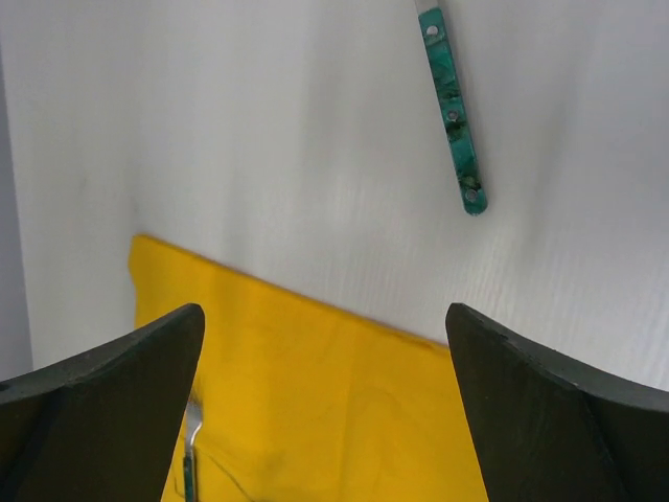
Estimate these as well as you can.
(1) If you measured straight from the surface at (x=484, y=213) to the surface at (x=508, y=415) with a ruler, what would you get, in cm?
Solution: 15.6
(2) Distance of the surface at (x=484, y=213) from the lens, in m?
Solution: 0.236
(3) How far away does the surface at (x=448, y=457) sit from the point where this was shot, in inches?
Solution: 10.8
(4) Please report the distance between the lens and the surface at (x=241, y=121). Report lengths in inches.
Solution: 12.4
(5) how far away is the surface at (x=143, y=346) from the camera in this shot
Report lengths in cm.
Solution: 10.2
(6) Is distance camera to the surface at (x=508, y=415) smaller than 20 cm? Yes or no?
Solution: Yes
